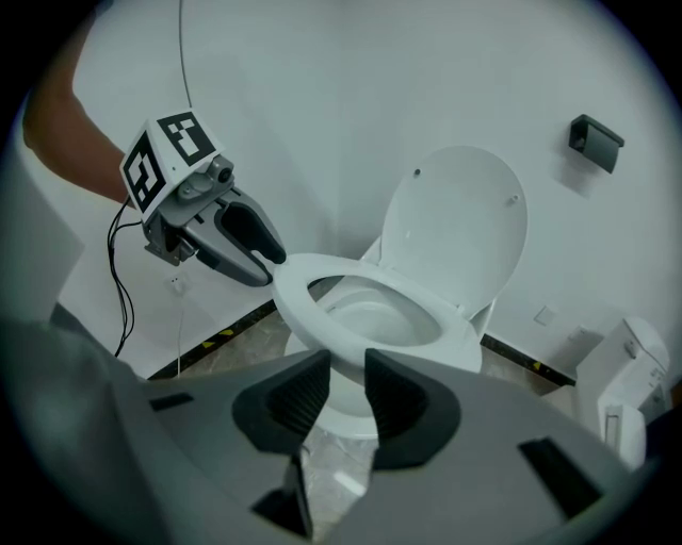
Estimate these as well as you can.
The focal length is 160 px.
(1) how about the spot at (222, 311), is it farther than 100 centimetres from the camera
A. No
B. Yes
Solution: A
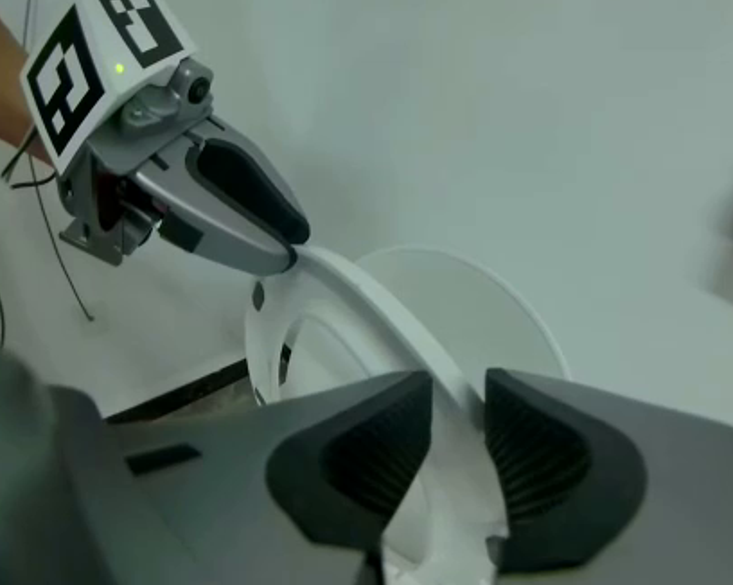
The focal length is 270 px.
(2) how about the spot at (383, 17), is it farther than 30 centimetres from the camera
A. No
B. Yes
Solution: B
